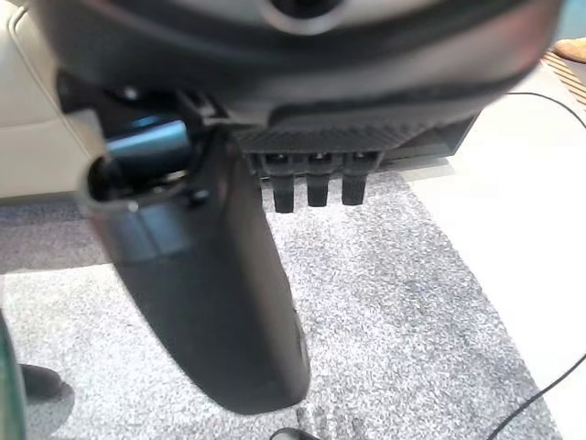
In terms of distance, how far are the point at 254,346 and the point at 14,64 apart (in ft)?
1.669

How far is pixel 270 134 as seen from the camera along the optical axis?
0.067m

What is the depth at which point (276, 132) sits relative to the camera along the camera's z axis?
6.6 centimetres

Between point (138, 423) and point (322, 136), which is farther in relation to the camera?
point (138, 423)

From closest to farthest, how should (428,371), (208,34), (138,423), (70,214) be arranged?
1. (208,34)
2. (138,423)
3. (428,371)
4. (70,214)

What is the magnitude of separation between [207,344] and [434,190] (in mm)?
643

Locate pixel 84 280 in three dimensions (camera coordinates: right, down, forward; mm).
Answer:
(-349, 87, 466)

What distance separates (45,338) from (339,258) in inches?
18.81

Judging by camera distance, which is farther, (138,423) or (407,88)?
(138,423)

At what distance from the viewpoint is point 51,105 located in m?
0.388

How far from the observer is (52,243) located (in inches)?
20.00

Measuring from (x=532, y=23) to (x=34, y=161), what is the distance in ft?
2.013

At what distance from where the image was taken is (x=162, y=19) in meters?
0.041

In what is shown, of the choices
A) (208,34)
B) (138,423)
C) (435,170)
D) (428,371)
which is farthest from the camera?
(435,170)

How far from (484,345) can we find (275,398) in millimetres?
466

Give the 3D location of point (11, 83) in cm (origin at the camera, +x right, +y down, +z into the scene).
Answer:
(-37.6, -19.4, 36.3)

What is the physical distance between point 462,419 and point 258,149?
0.472m

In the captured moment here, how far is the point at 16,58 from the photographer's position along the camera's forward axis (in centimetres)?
34.8

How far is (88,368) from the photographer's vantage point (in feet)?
1.278

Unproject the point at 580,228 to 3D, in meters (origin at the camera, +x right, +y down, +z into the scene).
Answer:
(0.591, 0.001, 0.555)

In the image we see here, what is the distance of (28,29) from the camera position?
0.338m

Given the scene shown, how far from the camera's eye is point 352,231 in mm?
542

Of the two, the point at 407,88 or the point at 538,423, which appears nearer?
the point at 407,88
